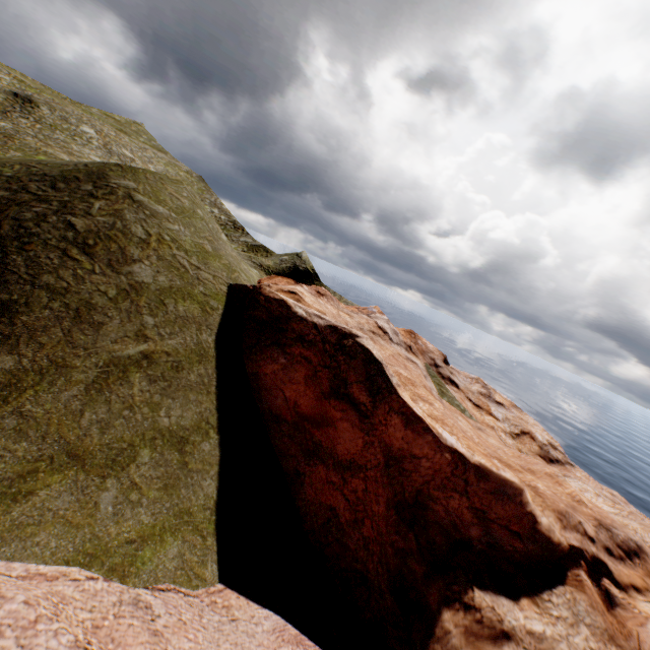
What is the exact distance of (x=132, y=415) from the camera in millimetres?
13688

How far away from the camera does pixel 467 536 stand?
1697 cm

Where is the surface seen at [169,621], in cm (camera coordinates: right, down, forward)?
(-494, 937, 1029)

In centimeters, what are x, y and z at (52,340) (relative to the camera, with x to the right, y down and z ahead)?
(-1107, 64, 1319)

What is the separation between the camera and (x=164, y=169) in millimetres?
49875

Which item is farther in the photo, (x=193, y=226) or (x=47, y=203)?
(x=193, y=226)

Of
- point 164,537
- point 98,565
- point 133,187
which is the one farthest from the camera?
point 133,187

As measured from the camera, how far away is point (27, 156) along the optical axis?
26234 mm

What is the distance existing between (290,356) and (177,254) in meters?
9.14

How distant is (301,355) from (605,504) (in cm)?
2922

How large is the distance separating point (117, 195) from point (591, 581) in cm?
3471

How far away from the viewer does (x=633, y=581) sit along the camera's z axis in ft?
64.5

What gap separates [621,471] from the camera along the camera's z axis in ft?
252

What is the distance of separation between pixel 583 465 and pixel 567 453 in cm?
361

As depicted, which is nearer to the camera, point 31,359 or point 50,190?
point 31,359

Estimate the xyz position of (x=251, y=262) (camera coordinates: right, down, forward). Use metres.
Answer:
(-8.51, -7.22, 37.56)

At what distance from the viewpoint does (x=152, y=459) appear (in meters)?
13.4

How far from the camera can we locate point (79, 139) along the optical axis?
126 feet

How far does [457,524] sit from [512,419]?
2204 centimetres

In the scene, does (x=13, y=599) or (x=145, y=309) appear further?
(x=145, y=309)

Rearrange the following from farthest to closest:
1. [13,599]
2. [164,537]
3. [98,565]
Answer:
[164,537] > [98,565] > [13,599]

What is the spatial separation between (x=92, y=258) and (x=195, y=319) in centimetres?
559

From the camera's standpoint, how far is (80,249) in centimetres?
1602
